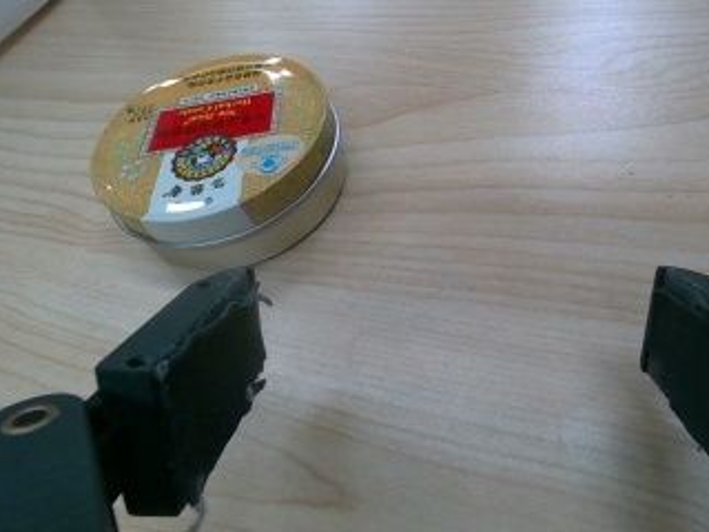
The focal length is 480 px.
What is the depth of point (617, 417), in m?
0.102
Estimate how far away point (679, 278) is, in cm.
8.1
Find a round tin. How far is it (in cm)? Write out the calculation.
Position in the image: (220, 174)
Edge pixels: (117, 218), (333, 110)
Size in pixels = √((333 − 117)² + (218 − 110)²) = 241 px
Physical size ≈ 6.3 cm
Depth = focal length × physical size / size in pixels = 480 × 6.3 / 241 = 12.5 cm
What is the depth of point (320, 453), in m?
0.106
